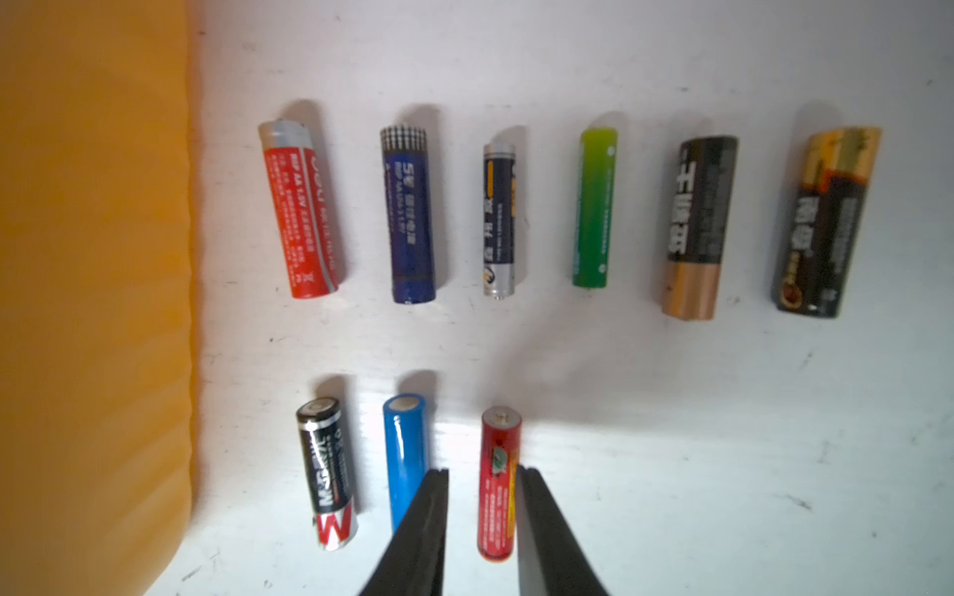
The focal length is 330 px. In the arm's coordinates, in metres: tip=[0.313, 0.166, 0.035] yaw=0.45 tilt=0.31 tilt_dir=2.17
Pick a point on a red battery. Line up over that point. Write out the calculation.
Red battery: at (296, 193)
Spot straight below the gripper: (479, 459)
Offset right in the picture ≈ -0.053 m
Offset up in the picture ≈ 0.077 m
Picture right, in the arm's axes = (cos(yaw), sin(yaw)) = (cos(0.45), sin(0.45)) = (0.900, 0.435)
Picture up, in the arm's axes = (-sin(yaw), cos(yaw)) = (-0.435, 0.900)
Move = offset right × picture right + offset up × picture up = -0.053 × (0.900, 0.435) + 0.077 × (-0.435, 0.900) = (-0.081, 0.046) m
Target = tip + move = (0.313, 0.166) + (-0.081, 0.046) = (0.232, 0.212) m
Distance to move = √((-0.081)² + 0.046²) = 0.093 m
Lined up before moving (within 0.02 m)? 0.093 ≥ 0.02, so no
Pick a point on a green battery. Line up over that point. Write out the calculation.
Green battery: at (597, 139)
Spot straight below the gripper: (479, 459)
Offset right in the picture ≈ 0.031 m
Offset up in the picture ≈ 0.090 m
Picture right, in the arm's axes = (cos(yaw), sin(yaw)) = (cos(0.45), sin(0.45)) = (0.900, 0.435)
Picture up, in the arm's axes = (-sin(yaw), cos(yaw)) = (-0.435, 0.900)
Move = offset right × picture right + offset up × picture up = 0.031 × (0.900, 0.435) + 0.090 × (-0.435, 0.900) = (-0.011, 0.094) m
Target = tip + move = (0.313, 0.166) + (-0.011, 0.094) = (0.302, 0.260) m
Distance to move = √((-0.011)² + 0.094²) = 0.095 m
Lined up before moving (within 0.02 m)? 0.095 ≥ 0.02, so no
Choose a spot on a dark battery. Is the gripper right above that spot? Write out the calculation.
Dark battery: at (319, 414)
Spot straight below the gripper: (479, 459)
Offset right in the picture ≈ -0.051 m
Offset up in the picture ≈ 0.012 m
Picture right, in the arm's axes = (cos(yaw), sin(yaw)) = (cos(0.45), sin(0.45)) = (0.900, 0.435)
Picture up, in the arm's axes = (-sin(yaw), cos(yaw)) = (-0.435, 0.900)
Move = offset right × picture right + offset up × picture up = -0.051 × (0.900, 0.435) + 0.012 × (-0.435, 0.900) = (-0.051, -0.011) m
Target = tip + move = (0.313, 0.166) + (-0.051, -0.011) = (0.262, 0.155) m
Distance to move = √((-0.051)² + (-0.011)²) = 0.052 m
Lined up (within 0.02 m)? 0.052 ≥ 0.02, so no
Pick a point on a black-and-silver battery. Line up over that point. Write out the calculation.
Black-and-silver battery: at (498, 152)
Spot straight below the gripper: (479, 459)
Offset right in the picture ≈ 0.005 m
Offset up in the picture ≈ 0.088 m
Picture right, in the arm's axes = (cos(yaw), sin(yaw)) = (cos(0.45), sin(0.45)) = (0.900, 0.435)
Picture up, in the arm's axes = (-sin(yaw), cos(yaw)) = (-0.435, 0.900)
Move = offset right × picture right + offset up × picture up = 0.005 × (0.900, 0.435) + 0.088 × (-0.435, 0.900) = (-0.034, 0.081) m
Target = tip + move = (0.313, 0.166) + (-0.034, 0.081) = (0.279, 0.247) m
Distance to move = √((-0.034)² + 0.081²) = 0.088 m
Lined up before moving (within 0.02 m)? 0.088 ≥ 0.02, so no
